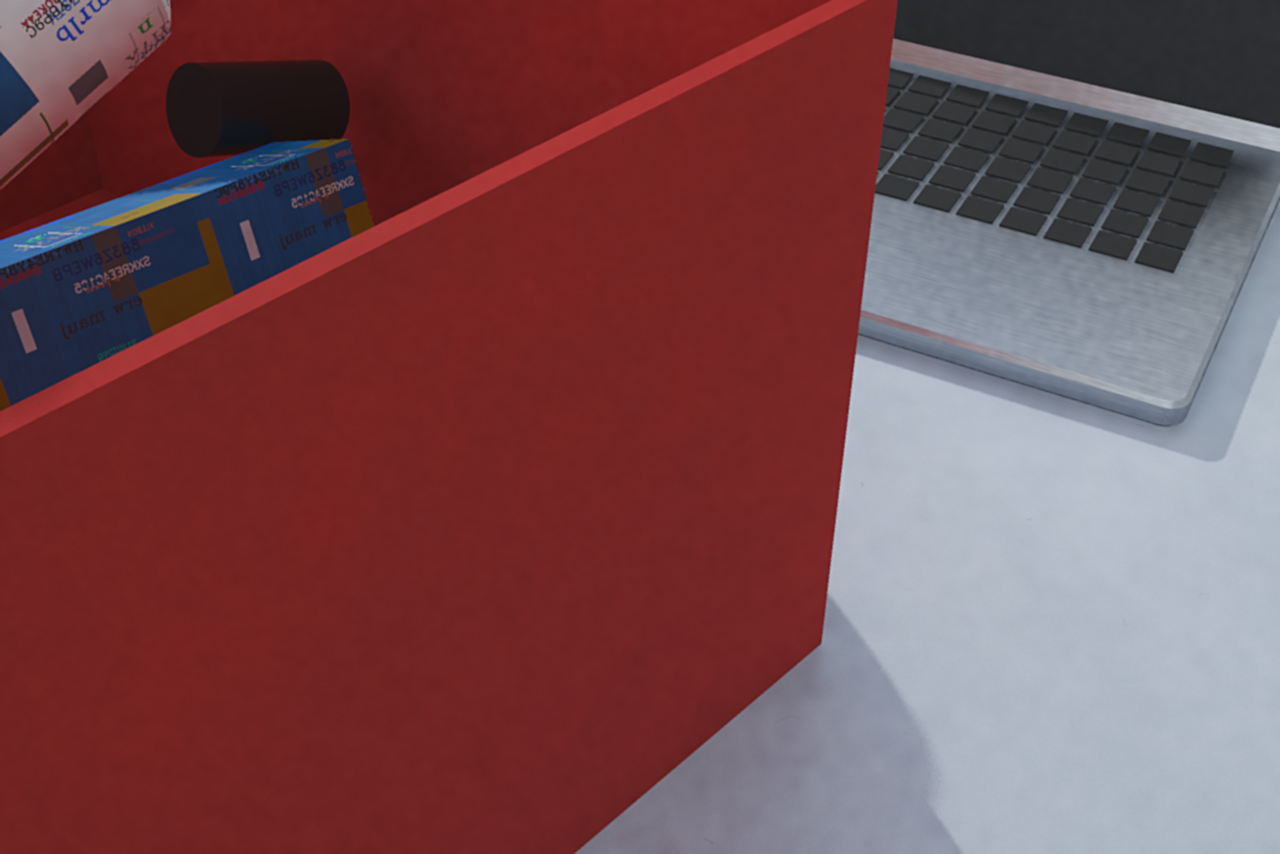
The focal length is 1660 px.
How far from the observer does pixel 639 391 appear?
0.38m

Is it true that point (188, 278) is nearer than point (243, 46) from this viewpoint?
Yes

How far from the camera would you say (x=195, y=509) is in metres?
0.29

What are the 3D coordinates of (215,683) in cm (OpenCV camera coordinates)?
(-8.0, 4.9, 31.4)

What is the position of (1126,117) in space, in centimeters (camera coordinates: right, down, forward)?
(22.5, -14.3, 76.6)

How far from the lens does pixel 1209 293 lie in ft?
2.15

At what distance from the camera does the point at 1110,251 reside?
676 mm

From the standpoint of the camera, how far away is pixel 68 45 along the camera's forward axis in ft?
1.12

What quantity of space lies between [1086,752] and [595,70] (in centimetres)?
24.4

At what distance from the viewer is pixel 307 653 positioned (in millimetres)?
330

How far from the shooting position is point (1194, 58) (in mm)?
754

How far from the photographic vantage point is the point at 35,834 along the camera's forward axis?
296 millimetres

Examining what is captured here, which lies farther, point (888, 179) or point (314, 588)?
point (888, 179)

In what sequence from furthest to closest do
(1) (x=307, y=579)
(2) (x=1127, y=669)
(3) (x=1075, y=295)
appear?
(3) (x=1075, y=295)
(2) (x=1127, y=669)
(1) (x=307, y=579)

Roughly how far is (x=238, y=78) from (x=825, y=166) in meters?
0.19

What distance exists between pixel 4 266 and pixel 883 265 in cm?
36.5

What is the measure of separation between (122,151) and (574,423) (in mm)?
403
